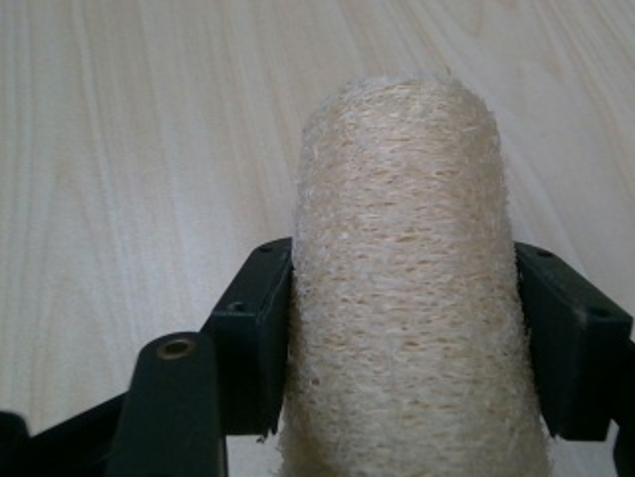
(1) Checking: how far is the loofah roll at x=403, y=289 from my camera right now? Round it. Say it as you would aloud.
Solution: six centimetres
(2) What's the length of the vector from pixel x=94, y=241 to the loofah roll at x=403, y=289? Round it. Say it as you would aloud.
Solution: thirteen centimetres
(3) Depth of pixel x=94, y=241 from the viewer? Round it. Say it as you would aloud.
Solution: fifteen centimetres
